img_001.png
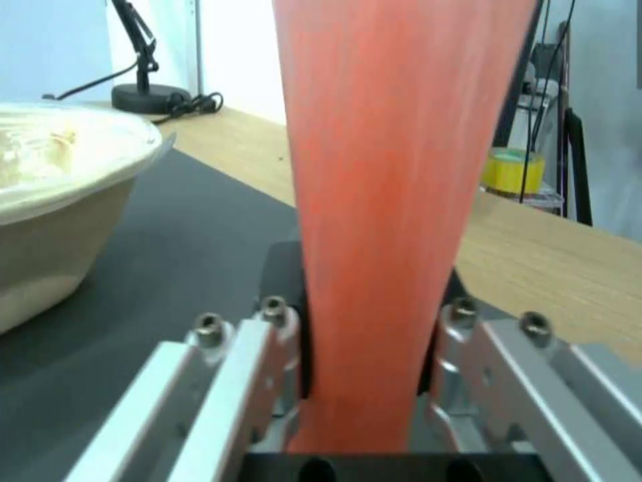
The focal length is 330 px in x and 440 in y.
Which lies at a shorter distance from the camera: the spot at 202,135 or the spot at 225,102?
The spot at 202,135 is the nearer one.
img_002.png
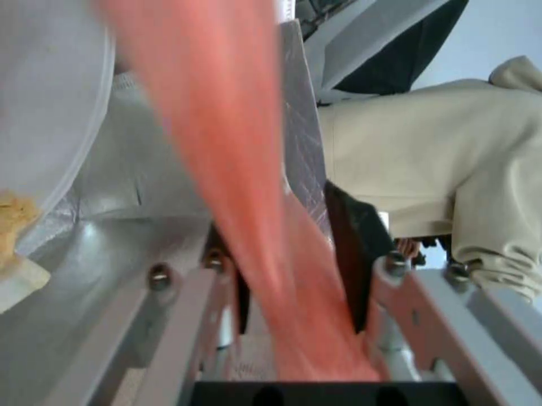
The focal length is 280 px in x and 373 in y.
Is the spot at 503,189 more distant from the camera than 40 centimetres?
Yep.
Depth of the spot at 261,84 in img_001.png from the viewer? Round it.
Approximately 71 centimetres.
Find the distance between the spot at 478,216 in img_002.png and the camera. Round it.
Around 60 centimetres.
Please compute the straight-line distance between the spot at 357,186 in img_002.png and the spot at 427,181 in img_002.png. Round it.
About 17 centimetres, straight-line.
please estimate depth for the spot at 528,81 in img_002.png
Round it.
The depth is 68 centimetres.
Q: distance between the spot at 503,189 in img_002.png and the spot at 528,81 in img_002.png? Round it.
I'd say 28 centimetres.
